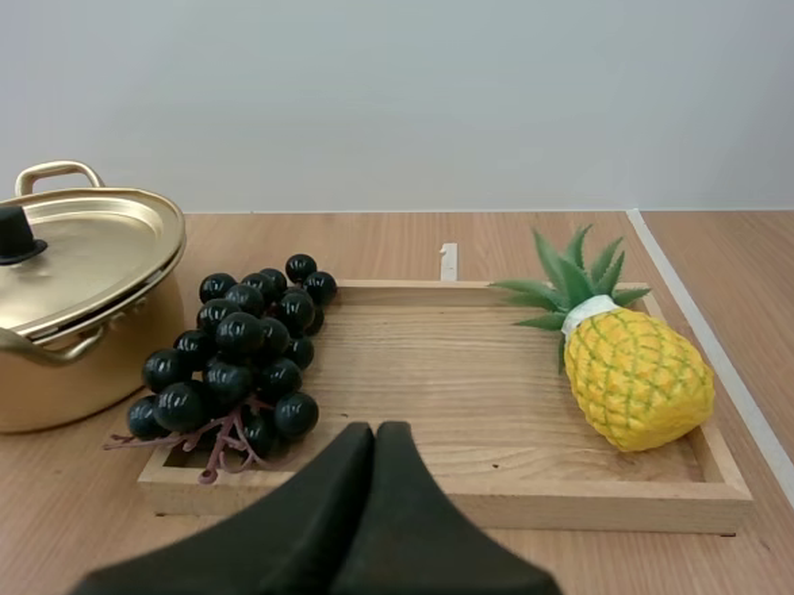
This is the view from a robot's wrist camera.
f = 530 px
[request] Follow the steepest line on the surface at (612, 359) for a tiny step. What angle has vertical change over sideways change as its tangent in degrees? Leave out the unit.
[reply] 41
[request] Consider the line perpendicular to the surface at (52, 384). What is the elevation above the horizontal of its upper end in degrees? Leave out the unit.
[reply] 16
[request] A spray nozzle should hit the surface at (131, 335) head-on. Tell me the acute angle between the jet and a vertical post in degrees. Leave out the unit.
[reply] 75
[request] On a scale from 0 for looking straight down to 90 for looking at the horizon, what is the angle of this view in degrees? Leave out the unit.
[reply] 55
